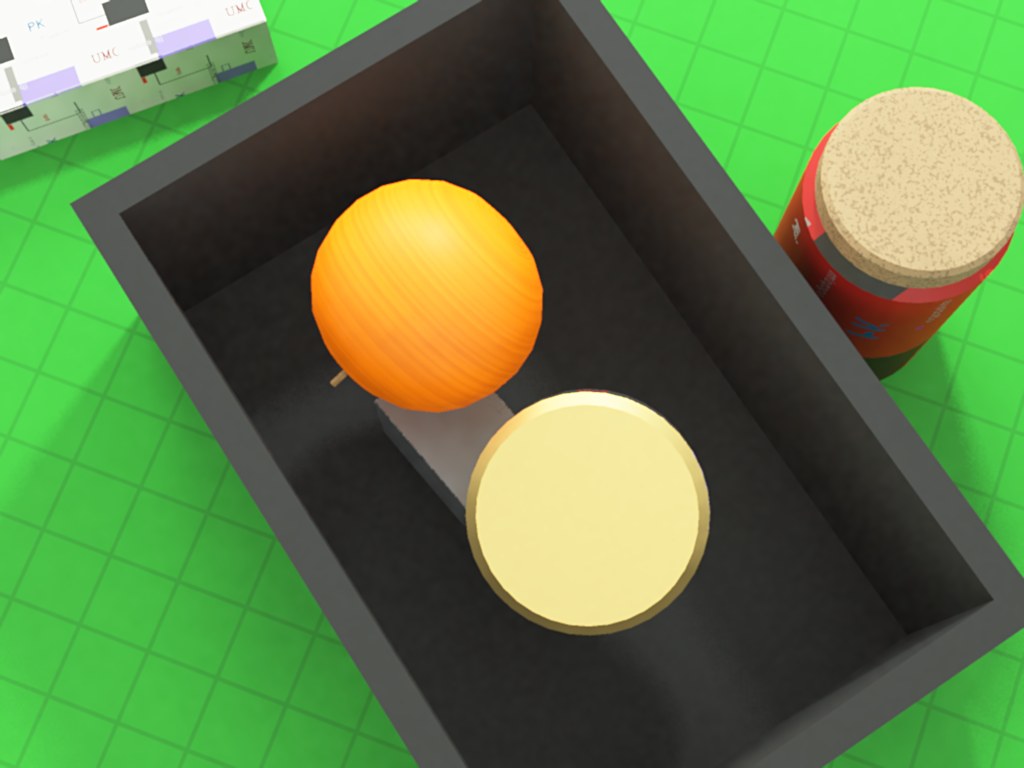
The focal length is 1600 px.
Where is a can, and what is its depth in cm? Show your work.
Pixel: (587, 512)
Opposite edges: (533, 404), (641, 621)
Size in the image = sqrt((641 - 533)^2 + (621 - 404)^2) = 242 px
True size: about 8.4 cm
Distance from the camera = focal length * true size / size in the image = 1600 * 8.4 / 242 = 55.5 cm
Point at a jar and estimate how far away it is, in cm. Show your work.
Pixel: (903, 217)
Opposite edges: (820, 298), (989, 116)
Size in the image = sqrt((989 - 820)^2 + (298 - 116)^2) = 248 px
True size: about 8.6 cm
Distance from the camera = focal length * true size / size in the image = 1600 * 8.6 / 248 = 55.5 cm
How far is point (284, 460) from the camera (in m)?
0.66
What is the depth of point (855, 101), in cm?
70.1
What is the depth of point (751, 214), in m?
0.56
